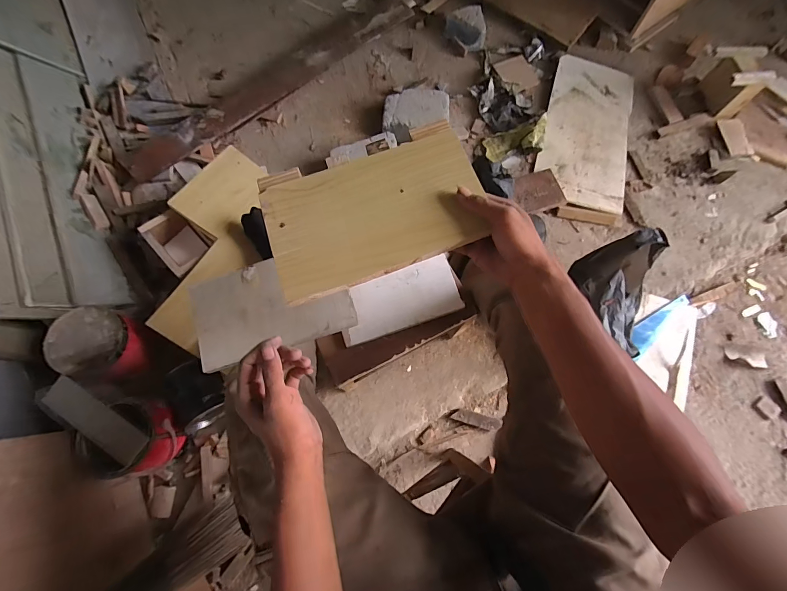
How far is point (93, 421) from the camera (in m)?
0.729
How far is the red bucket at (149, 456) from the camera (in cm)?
79.2
